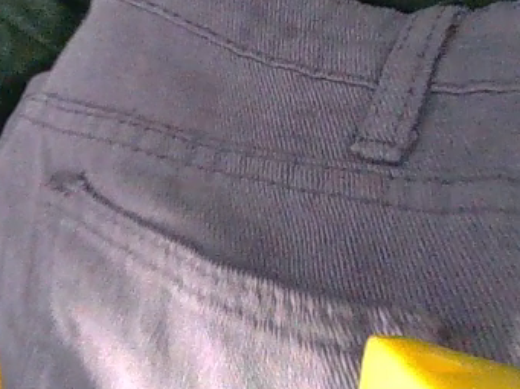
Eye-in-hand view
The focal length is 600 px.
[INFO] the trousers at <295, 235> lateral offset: 0.031 m right
